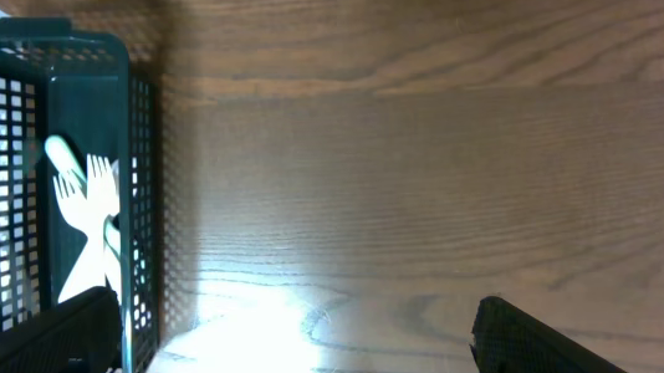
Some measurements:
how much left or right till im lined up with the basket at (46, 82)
0.225 m to the left
